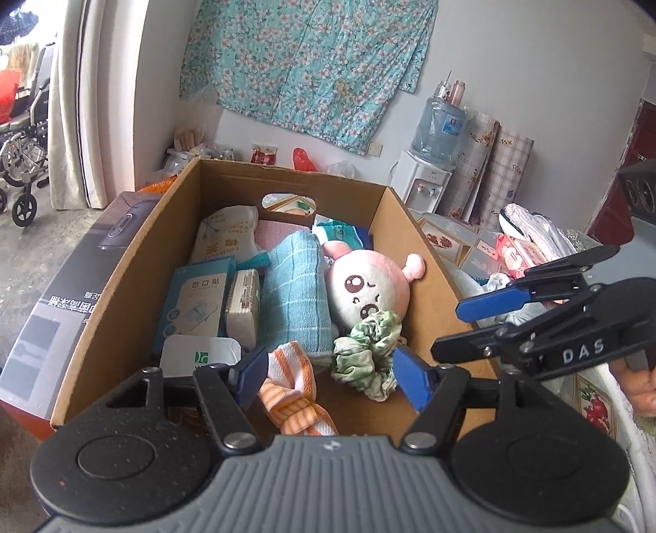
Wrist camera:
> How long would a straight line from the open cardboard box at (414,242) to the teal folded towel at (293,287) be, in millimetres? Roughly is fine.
~147 mm
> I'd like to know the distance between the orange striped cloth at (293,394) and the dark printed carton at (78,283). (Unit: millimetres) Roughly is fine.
~395 mm
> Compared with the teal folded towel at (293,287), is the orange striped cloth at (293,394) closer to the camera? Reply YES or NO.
YES
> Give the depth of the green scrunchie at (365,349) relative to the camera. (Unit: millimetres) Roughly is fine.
~286 mm
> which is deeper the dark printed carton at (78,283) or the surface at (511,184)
The surface at (511,184)
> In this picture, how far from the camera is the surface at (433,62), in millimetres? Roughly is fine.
~1453 mm
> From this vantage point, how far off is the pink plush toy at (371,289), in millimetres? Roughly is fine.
~308 mm
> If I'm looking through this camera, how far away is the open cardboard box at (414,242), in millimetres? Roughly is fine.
~347 mm
